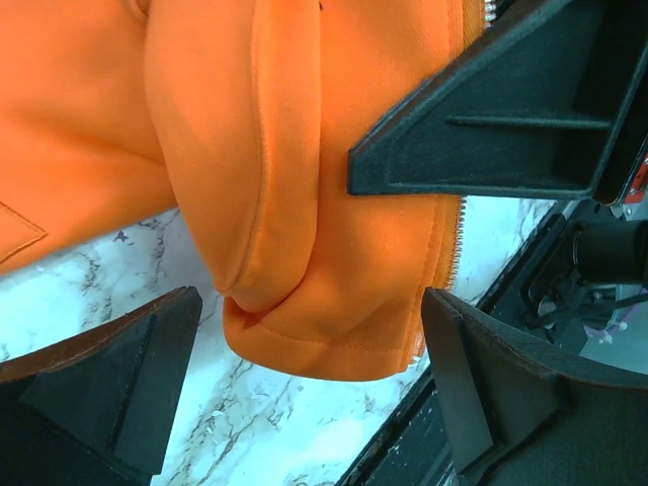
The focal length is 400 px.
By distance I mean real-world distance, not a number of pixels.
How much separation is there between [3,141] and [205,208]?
96mm

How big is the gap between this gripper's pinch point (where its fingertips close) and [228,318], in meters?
0.04

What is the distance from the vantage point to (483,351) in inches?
3.71

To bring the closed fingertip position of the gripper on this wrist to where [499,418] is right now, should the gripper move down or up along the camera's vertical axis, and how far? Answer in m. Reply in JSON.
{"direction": "down", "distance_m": 0.018}

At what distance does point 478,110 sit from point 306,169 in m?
0.06

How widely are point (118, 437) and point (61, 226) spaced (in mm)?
113

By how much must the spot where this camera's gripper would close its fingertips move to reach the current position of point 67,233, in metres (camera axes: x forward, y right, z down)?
(0.021, -0.106, -0.025)

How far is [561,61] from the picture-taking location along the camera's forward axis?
11.6cm

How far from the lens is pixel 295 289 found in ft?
0.48

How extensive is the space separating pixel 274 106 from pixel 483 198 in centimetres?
27.8

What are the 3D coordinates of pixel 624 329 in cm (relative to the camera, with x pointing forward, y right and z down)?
(45.6, 34.5, 9.5)

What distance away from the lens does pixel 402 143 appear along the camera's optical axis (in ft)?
0.39

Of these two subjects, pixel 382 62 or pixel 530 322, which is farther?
pixel 530 322

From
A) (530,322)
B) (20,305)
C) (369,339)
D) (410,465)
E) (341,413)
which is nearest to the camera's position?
(369,339)

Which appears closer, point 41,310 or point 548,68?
point 548,68

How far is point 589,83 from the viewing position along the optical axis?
11.9 centimetres

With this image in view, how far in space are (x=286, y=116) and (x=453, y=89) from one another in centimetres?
5.0

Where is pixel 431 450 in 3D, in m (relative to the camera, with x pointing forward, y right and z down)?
(0.311, 0.082, 0.160)

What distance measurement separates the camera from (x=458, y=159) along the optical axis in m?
0.12

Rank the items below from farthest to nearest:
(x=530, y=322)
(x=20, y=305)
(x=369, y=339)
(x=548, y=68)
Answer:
(x=530, y=322), (x=20, y=305), (x=369, y=339), (x=548, y=68)

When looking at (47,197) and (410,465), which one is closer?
(47,197)

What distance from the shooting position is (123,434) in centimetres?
9.5

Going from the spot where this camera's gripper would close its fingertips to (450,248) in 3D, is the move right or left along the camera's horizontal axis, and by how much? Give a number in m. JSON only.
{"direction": "right", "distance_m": 0.050}

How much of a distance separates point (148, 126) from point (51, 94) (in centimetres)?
3.8

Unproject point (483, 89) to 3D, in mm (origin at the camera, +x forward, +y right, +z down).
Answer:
(115, 46, -46)

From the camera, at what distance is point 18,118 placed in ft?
0.54

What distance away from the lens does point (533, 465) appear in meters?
0.07
